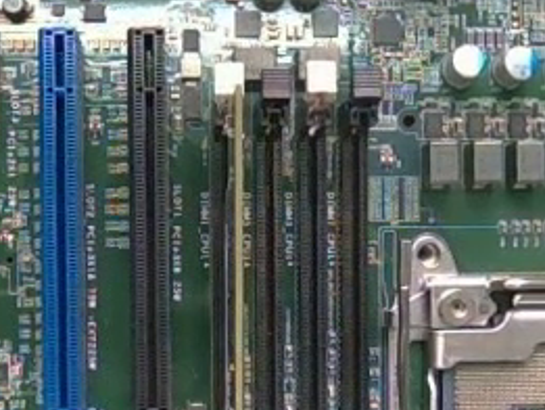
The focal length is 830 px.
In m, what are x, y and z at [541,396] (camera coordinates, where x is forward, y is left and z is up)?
(0.202, -0.065, -0.046)

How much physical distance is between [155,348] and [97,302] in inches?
0.71

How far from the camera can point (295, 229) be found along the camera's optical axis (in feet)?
0.652

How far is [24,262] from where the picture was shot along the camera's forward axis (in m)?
0.192

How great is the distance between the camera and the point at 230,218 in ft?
0.642

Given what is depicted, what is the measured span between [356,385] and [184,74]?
0.280 ft

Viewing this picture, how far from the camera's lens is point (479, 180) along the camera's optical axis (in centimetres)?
20.1

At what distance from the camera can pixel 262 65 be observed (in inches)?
7.81

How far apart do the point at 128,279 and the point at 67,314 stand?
0.017 meters

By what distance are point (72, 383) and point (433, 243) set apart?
9.2 centimetres

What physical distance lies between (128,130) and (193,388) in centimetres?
6.4

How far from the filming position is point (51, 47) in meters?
0.187

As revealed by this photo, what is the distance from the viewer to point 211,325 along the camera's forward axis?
0.196 meters

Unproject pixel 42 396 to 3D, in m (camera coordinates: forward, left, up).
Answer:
(0.184, 0.053, -0.044)

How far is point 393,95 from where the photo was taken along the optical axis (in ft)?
0.671

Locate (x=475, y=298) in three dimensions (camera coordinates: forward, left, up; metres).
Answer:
(0.201, -0.048, -0.022)

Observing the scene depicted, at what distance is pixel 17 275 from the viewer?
0.629 ft

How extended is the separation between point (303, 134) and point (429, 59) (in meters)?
0.036
